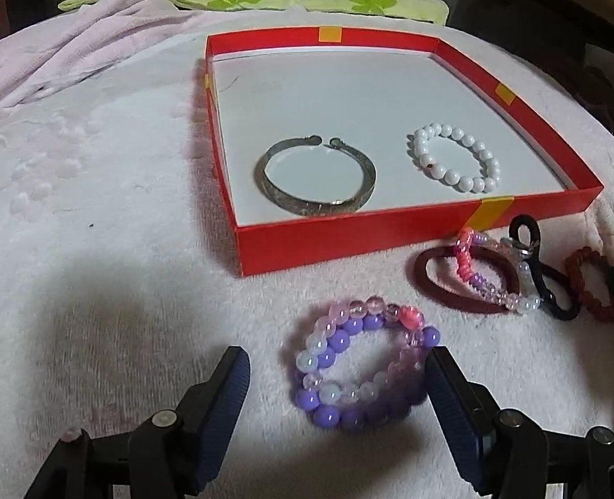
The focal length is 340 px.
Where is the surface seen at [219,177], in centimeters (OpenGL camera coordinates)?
(-3.8, 3.1, -14.0)

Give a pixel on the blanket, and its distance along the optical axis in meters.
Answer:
[60, 246], 0.156 meters

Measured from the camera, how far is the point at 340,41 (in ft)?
1.029

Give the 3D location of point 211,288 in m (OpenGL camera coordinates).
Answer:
(-0.043, -0.017, -0.148)

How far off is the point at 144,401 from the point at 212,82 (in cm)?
21.9

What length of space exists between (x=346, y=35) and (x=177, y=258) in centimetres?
29.8

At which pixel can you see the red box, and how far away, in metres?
(362, 235), 0.145 metres

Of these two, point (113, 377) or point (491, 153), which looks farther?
point (491, 153)

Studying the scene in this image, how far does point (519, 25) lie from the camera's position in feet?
2.366

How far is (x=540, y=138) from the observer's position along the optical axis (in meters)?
0.236

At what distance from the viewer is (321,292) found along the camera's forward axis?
14.8 centimetres

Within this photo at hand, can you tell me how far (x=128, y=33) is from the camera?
356mm

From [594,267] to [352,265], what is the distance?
6.88 inches

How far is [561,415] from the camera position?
0.112 metres

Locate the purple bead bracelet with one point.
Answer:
[362, 364]

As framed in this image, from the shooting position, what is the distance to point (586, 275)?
0.163m

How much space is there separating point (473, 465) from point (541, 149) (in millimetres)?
281

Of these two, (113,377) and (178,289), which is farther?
(178,289)

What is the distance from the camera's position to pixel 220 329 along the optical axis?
13.6 cm

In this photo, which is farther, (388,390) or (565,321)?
(565,321)
